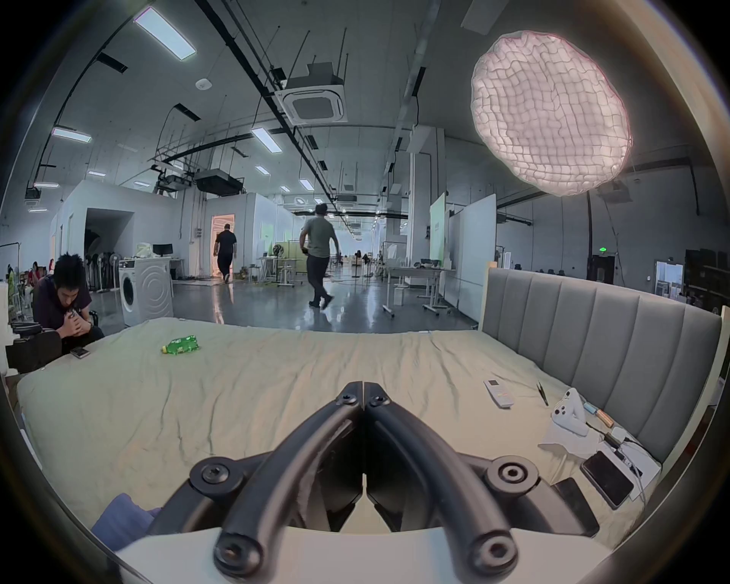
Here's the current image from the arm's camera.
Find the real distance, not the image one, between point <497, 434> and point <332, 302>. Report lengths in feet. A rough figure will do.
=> 13
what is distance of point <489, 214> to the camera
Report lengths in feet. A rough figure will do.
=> 8
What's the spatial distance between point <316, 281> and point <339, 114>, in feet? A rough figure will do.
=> 9
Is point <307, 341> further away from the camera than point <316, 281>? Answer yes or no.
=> no
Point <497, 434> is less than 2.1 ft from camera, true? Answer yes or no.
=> yes
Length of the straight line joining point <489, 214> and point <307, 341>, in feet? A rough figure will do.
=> 9
